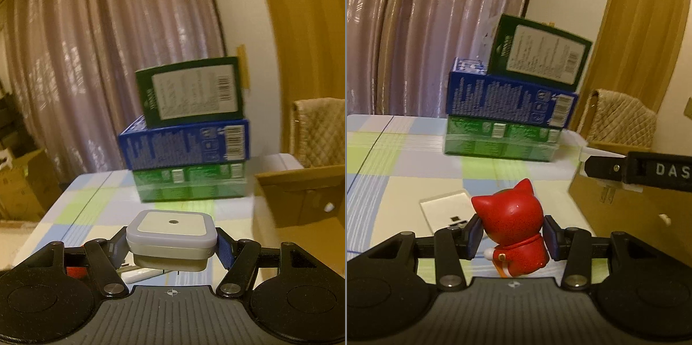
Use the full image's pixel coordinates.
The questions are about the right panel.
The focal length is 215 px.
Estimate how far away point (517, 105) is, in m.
0.43
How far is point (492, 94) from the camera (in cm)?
40.4
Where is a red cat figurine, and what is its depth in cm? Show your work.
Position in the image: (512, 223)
Opposite edges: (491, 239), (544, 219)
Span in pixels = sqrt((544 - 491)^2 + (239 - 219)^2) = 57 px
Real span: about 3.8 cm
Depth = focal length * real span / span in pixels = 215 * 3.8 / 57 = 14.3 cm
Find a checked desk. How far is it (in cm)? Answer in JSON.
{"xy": [375, 171], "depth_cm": 35.6}
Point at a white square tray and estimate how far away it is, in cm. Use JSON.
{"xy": [447, 212], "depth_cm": 33.2}
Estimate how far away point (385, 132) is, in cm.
47.2
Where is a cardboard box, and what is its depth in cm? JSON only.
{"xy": [634, 214], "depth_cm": 27.8}
